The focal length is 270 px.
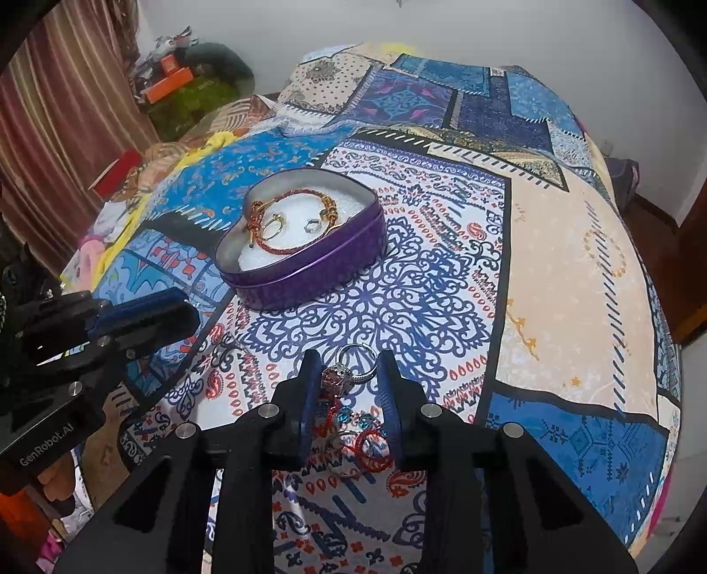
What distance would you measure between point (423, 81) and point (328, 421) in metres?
0.645

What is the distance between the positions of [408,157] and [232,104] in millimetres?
1075

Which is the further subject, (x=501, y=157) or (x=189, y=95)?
(x=189, y=95)

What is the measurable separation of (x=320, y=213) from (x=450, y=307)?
0.095 m

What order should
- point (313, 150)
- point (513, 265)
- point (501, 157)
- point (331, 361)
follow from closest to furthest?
point (331, 361) < point (513, 265) < point (501, 157) < point (313, 150)

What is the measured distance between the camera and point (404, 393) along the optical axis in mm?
89

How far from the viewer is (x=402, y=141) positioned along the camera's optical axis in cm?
24.4

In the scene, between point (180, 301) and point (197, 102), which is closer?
point (180, 301)

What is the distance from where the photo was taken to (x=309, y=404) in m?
0.086

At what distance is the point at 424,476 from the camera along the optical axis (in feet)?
0.309

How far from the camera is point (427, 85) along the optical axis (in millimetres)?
438

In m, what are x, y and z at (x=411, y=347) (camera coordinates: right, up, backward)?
(0.034, -0.028, -0.133)

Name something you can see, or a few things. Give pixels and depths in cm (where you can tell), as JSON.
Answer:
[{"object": "orange box", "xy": [170, 82]}, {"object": "patchwork bedspread", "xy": [553, 274], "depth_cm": 15.3}, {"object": "stone ring", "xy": [338, 378]}, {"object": "purple heart-shaped tin", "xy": [309, 270], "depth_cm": 13.9}]

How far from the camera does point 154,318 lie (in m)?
0.098

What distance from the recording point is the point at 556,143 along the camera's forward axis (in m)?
0.350

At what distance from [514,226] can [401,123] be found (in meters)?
0.298

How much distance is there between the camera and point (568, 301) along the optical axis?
13.9cm

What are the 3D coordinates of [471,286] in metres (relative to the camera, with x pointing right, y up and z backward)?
(0.077, 0.004, -0.153)
